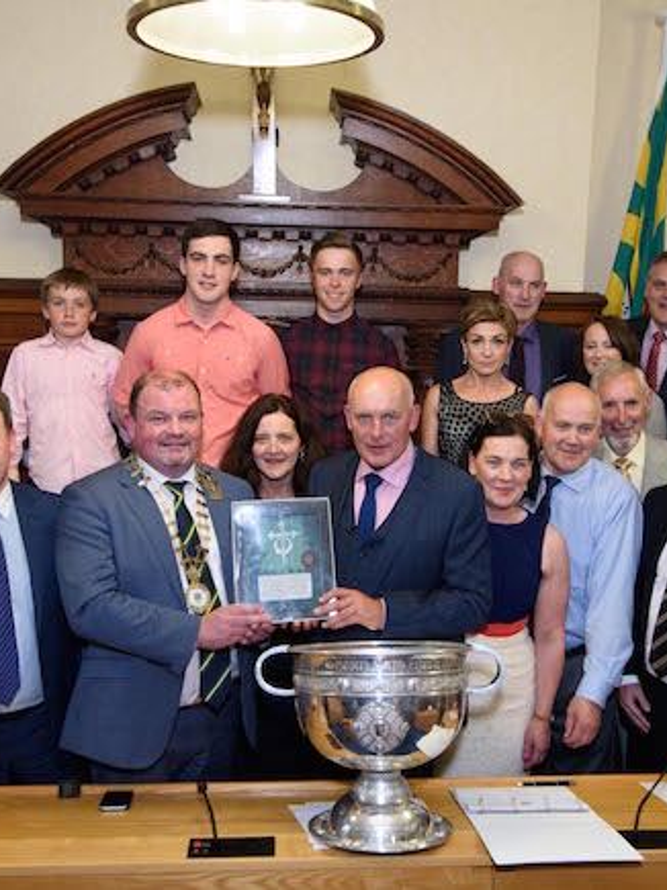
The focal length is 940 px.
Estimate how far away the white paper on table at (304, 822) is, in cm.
198.3
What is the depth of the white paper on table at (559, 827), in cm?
188.1
